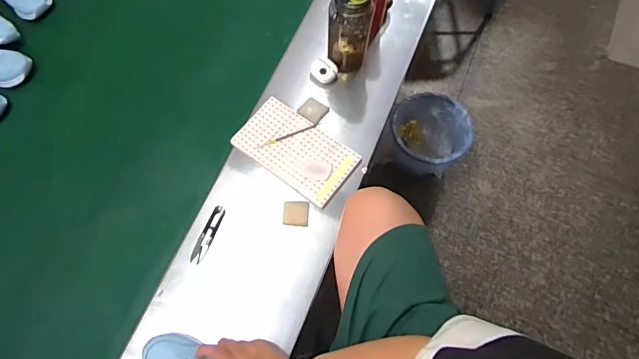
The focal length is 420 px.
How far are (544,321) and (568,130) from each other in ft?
2.455

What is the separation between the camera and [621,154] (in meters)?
1.636

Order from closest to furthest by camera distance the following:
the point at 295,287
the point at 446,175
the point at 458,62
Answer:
1. the point at 295,287
2. the point at 446,175
3. the point at 458,62

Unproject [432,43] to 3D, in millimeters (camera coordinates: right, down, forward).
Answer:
(484, -583, 1808)

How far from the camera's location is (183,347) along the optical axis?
60.4cm

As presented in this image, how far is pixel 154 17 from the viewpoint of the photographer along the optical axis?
35.92 inches

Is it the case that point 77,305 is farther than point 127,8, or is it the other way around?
point 127,8

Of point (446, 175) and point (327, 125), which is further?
point (446, 175)

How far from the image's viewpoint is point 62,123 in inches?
32.33

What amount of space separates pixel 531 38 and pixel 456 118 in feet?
2.391

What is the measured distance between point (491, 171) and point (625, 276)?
1.813 ft

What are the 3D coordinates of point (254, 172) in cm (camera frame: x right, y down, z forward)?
(-11.8, -1.3, 74.6)

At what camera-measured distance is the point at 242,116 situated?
0.824m

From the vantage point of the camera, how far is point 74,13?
91.6 centimetres

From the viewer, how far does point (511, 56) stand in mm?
1765

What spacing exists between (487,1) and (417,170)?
0.964 m

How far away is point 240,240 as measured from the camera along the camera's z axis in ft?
2.319

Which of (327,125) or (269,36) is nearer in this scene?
(327,125)

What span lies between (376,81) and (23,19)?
30.43 inches

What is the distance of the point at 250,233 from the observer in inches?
28.01

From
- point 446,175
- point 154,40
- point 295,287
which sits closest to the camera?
point 295,287

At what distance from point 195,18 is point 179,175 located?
38.3 cm

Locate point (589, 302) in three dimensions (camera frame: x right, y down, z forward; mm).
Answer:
(893, 409, 1409)
